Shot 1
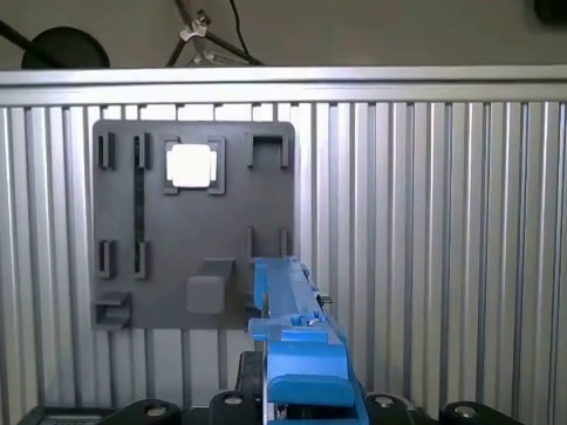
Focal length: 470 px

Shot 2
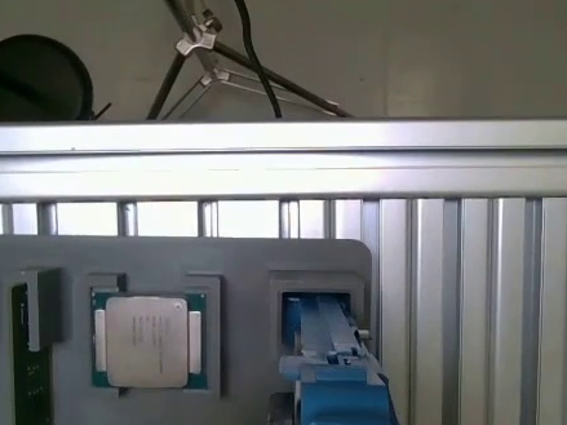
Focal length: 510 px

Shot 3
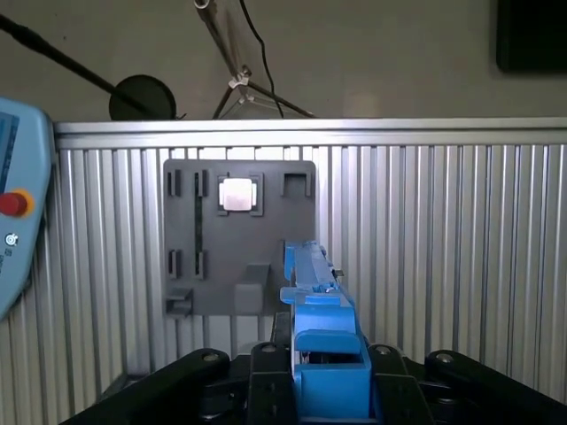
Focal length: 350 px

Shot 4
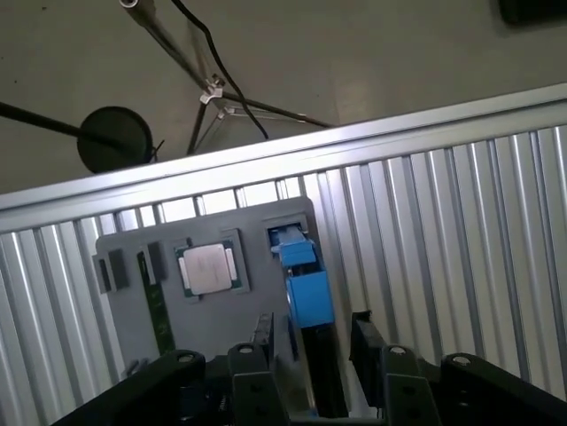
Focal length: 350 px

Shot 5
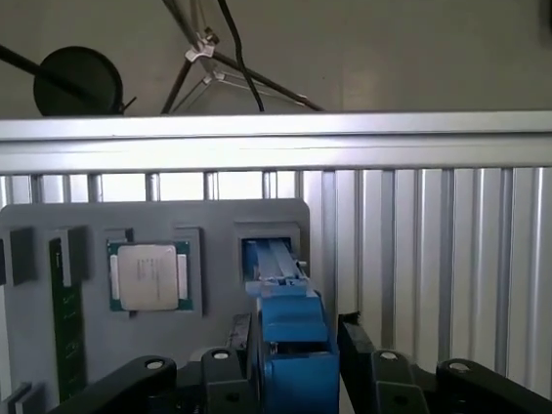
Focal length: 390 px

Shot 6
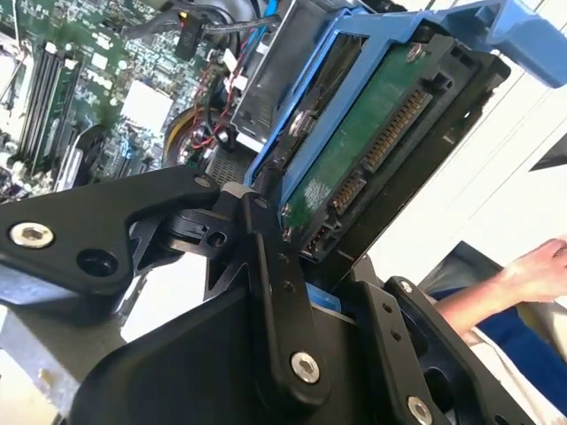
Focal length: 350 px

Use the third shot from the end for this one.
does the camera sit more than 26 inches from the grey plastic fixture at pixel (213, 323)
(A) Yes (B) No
B
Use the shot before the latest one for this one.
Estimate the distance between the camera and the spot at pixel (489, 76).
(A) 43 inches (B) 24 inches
A
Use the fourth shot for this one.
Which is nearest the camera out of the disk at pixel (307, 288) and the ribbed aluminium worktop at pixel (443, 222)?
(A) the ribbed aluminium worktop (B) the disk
B
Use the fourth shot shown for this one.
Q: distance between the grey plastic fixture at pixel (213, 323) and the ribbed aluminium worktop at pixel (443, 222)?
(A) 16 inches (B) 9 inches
B
